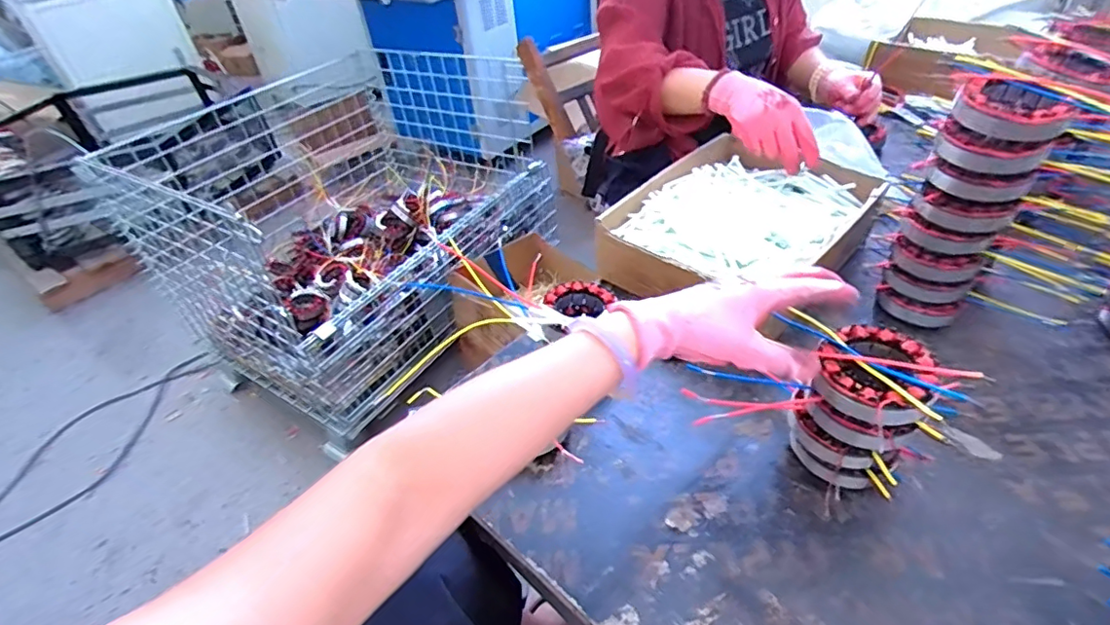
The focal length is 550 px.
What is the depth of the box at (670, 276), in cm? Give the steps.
Edges: (625, 196), (846, 264)
Physical size ≈ 29.8 cm
Size in pixels = √((846 - 625)² + (264 - 196)²) = 231 px
Distance from the camera = focal length × physical size / size in pixels = 550 × 29.8 / 231 = 71.0 cm
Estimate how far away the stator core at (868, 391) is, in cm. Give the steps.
Edges: (812, 380), (939, 379)
Physical size ≈ 10.0 cm
Size in pixels = √((939 - 812)² + (380 - 379)²) = 127 px
Distance from the camera = focal length × physical size / size in pixels = 550 × 10.0 / 127 = 43.3 cm
